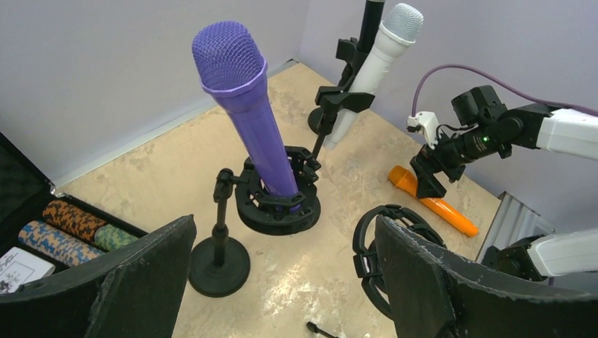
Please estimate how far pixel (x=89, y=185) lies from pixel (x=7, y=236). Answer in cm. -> 14.4
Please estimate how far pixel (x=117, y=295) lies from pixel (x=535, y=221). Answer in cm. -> 95.2
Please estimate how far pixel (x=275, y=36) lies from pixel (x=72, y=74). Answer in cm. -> 51.9
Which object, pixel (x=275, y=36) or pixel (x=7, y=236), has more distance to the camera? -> pixel (x=275, y=36)
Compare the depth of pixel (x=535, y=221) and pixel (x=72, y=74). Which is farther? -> pixel (x=535, y=221)
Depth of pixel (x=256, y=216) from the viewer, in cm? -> 31.0
